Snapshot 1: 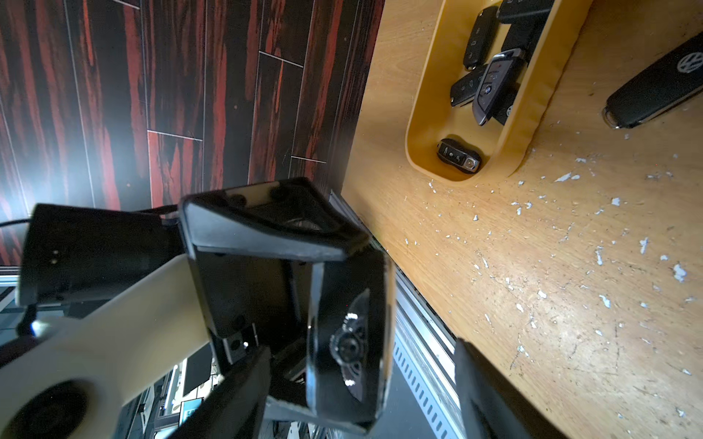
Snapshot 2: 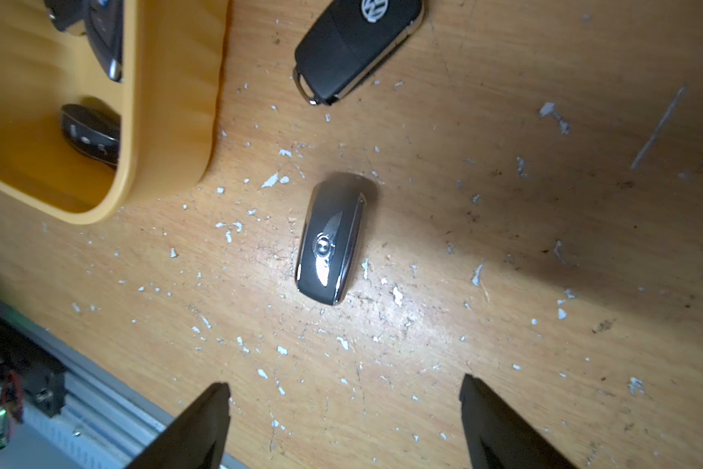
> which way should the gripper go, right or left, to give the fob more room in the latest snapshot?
Right.
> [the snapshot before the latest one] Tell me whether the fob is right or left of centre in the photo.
Right.
